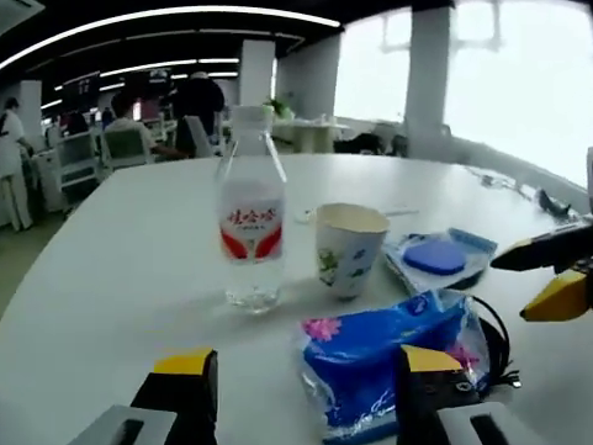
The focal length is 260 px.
distance from camera to the point at x=437, y=69 (cm): 231
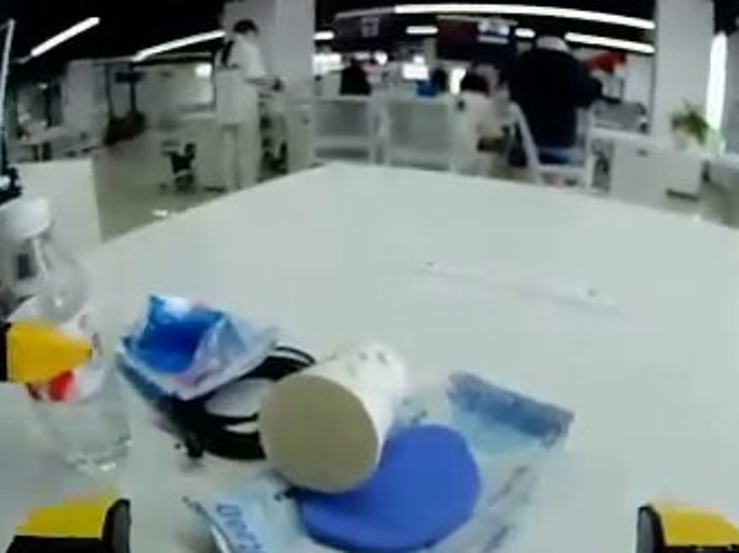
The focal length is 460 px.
distance from camera to the point at x=683, y=501 (cm): 22
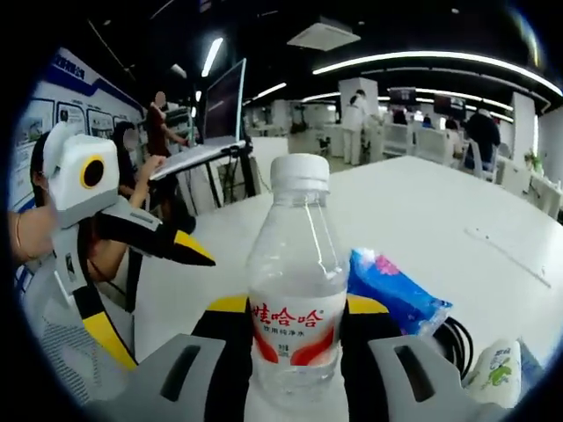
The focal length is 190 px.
distance from camera to the point at x=403, y=126 (cm): 217
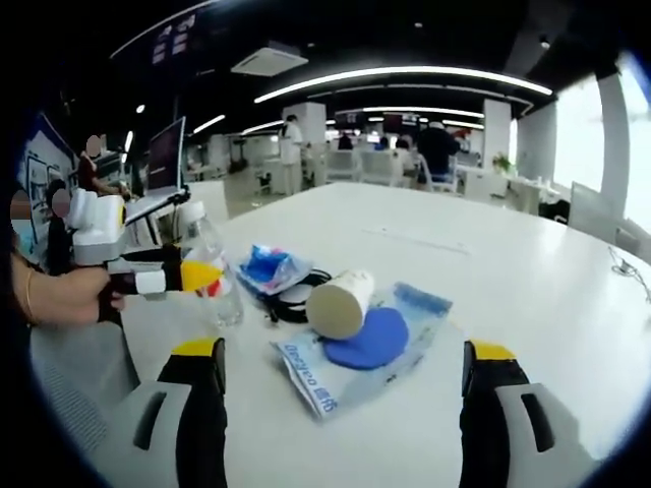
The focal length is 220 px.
distance from camera to the point at x=362, y=282 (cm): 25
